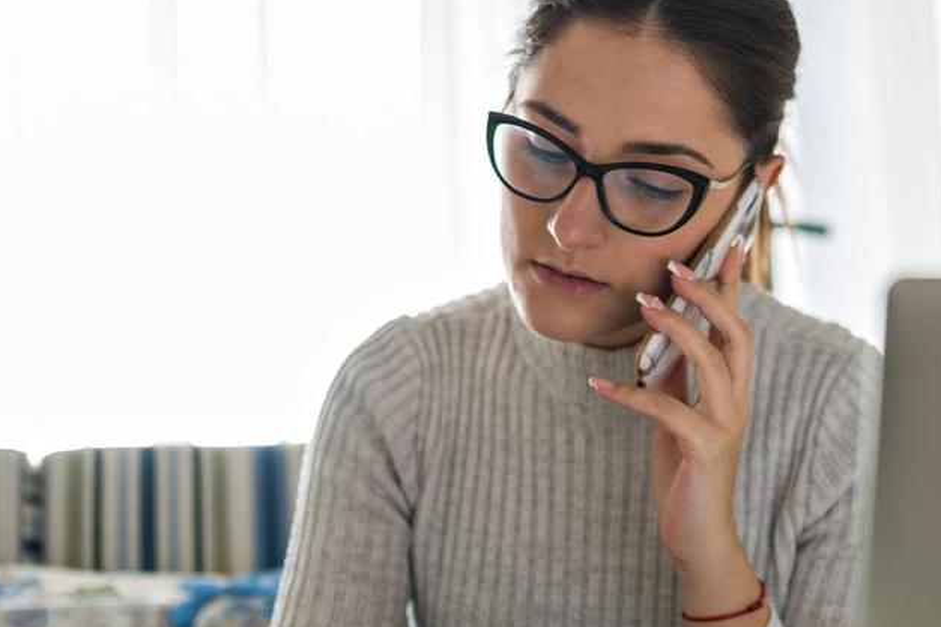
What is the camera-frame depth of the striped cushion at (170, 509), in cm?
200.2
